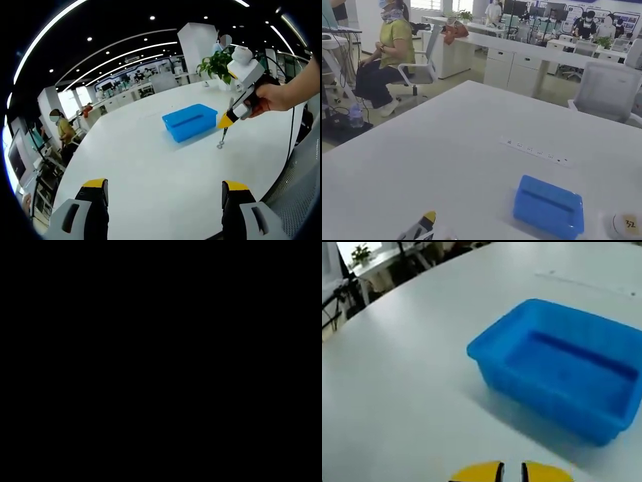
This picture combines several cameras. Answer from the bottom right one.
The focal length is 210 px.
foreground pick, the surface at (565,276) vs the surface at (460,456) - The surface at (460,456)
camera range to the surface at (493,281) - 46.9 cm
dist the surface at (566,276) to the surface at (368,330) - 49.6 cm
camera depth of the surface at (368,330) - 45.8 cm
